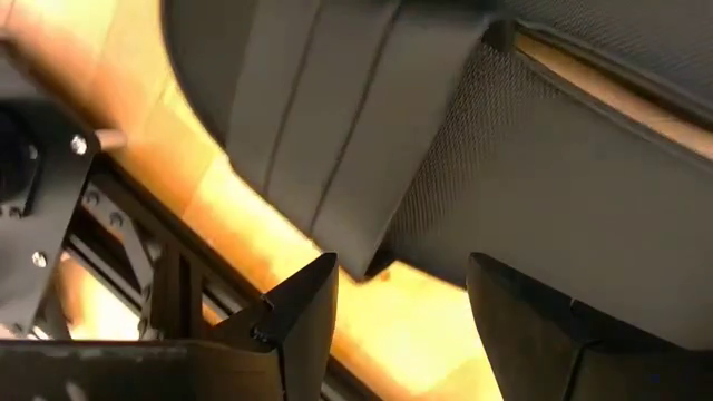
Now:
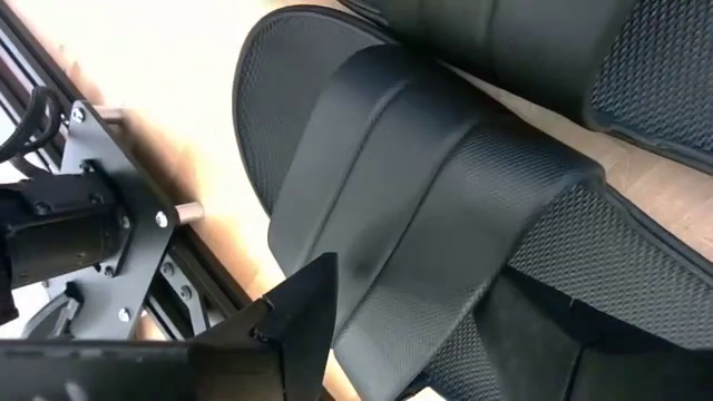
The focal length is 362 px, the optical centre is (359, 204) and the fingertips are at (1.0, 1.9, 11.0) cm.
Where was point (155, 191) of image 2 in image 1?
[68, 113]
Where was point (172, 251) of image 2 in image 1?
[94, 179]
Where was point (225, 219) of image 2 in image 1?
[152, 144]
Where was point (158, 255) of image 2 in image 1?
[78, 187]
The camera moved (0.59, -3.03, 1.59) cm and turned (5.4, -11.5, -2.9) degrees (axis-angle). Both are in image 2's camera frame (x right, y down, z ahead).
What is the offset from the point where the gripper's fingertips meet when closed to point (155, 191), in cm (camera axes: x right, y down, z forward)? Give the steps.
Match in image 1: (68, 113)
Lens distortion: small
Corrected for the turn = (68, 113) rotated by (-5.4, 11.5, 2.9) degrees = (179, 146)
Parallax in y = 146 - 191 = -45 px
Pixels from centre = 146 - 204 = -58 px
Depth = (focal length * move down - pixels from centre * move ahead) / parallax = (362 * (-3.03) - (-58) * 1.59) / (-45) = (-1096.86 - (-92.22)) / (-45) = -1004.64 / (-45) = 22.3 cm
Right of the camera ≈ -12.7 cm
Down from the camera ≈ -0.8 cm
Offset = (right, down, depth) - fingertips = (-12.7, -0.8, 22.3) - (1.0, 1.9, 11.0) = (-13.7, -2.7, 11.3) cm
Between the fingers? no
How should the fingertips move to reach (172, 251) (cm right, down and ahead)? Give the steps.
Match in image 1: (94, 179)
Lens distortion: small
Corrected for the turn = (94, 179) rotated by (-5.4, 11.5, 2.9) degrees = (194, 204)
Parallax in y = 204 - 251 = -47 px
Pixels from centre = 204 - 204 = 0 px
Depth = (focal length * move down - pixels from centre * move ahead) / parallax = (362 * (-3.03) - 0 * 1.59) / (-47) = (-1096.86 - 0) / (-47) = -1096.86 / (-47) = 23.3 cm
Right of the camera ≈ -12.2 cm
Down from the camera ≈ 3.1 cm
Offset = (right, down, depth) - fingertips = (-12.2, 3.1, 23.3) - (1.0, 1.9, 11.0) = (-13.2, 1.2, 12.3) cm
Between the fingers? no
